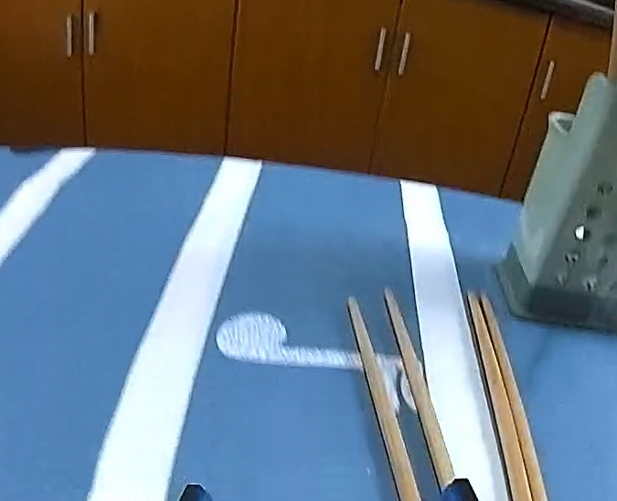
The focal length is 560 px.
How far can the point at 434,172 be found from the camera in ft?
4.845

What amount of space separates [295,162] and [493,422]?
1.272 m

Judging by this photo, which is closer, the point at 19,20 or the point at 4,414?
the point at 4,414

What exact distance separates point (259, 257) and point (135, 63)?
1.156 metres

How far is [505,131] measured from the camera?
140.2 cm

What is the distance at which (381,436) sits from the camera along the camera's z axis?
0.215m

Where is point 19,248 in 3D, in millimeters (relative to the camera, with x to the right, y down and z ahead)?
(-166, -7, 297)

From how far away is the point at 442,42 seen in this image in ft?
4.208

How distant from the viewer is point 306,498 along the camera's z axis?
0.613 feet

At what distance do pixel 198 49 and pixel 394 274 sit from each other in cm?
113.4

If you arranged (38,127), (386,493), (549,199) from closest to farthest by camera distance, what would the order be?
(386,493)
(549,199)
(38,127)

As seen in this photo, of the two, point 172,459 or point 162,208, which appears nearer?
point 172,459

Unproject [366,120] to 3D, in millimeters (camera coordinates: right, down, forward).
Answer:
(141, -331, 1397)

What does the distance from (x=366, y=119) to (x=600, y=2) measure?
3.538 feet

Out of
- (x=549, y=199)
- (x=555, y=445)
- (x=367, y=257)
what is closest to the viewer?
(x=555, y=445)

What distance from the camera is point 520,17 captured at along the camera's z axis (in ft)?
4.060

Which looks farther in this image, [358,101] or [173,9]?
[358,101]

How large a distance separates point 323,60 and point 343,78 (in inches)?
2.61

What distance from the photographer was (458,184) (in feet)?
4.905

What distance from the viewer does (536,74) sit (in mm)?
1315

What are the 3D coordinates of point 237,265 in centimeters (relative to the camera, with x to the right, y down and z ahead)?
(-3.8, 0.8, 30.3)

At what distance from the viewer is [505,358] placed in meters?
0.259

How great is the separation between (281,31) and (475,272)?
42.97 inches
